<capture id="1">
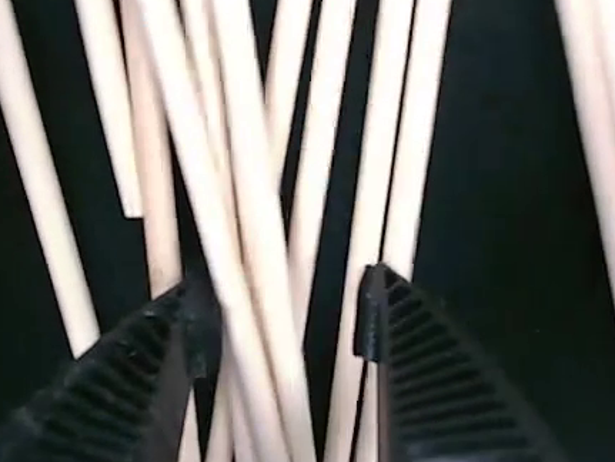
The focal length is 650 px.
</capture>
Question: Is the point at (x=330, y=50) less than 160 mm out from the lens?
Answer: yes

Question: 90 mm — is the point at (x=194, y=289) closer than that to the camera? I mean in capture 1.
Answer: no

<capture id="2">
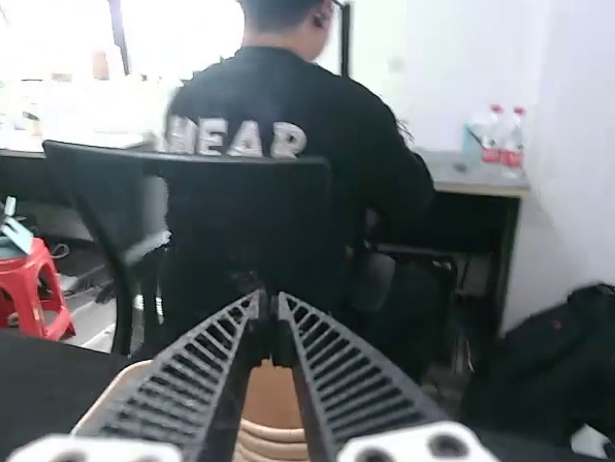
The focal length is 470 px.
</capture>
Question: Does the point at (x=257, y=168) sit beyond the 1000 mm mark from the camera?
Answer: no

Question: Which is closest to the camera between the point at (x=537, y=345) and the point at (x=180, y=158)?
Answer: point at (x=180, y=158)

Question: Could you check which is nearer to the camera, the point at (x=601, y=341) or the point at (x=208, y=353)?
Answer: point at (x=208, y=353)

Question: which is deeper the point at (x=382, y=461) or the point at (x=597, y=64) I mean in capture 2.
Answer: point at (x=597, y=64)

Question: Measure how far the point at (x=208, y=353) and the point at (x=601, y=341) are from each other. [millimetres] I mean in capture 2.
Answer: 1191

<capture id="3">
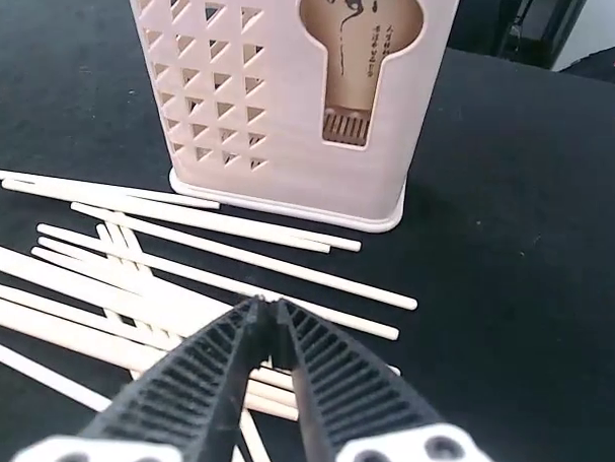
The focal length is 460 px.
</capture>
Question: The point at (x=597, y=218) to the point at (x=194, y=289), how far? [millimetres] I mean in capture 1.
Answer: 84

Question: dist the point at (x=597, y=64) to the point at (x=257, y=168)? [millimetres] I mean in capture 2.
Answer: 985

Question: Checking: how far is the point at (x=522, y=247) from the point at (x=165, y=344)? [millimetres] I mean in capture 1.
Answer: 76

